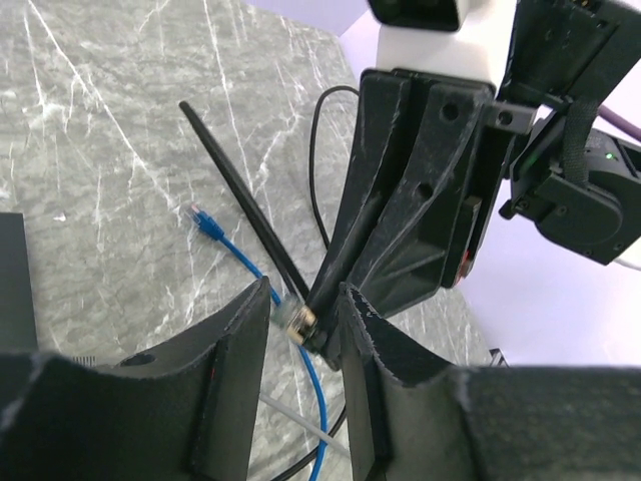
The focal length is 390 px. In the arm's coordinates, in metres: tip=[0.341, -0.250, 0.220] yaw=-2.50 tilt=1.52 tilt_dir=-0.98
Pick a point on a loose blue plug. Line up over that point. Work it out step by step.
Loose blue plug: at (205, 222)
Spot straight below the gripper: (110, 388)
Offset right in the image ≈ 0.033 m
Offset up in the image ≈ 0.153 m
Image right, in the arm's axes = (cos(yaw), sin(yaw)) = (cos(-2.50), sin(-2.50)) = (-0.801, -0.598)
Image up, in the arm's axes = (-sin(yaw), cos(yaw)) = (0.598, -0.801)
Move = offset right × image right + offset up × image up = 0.033 × (-0.801, -0.598) + 0.153 × (0.598, -0.801) = (0.065, -0.142) m
New position = tip + move = (0.341, -0.250) + (0.065, -0.142) = (0.406, -0.392) m
Length of the move = √(0.065² + (-0.142)²) = 0.156 m
Lined up to begin with (within 0.02 m)? 0.156 ≥ 0.02, so no
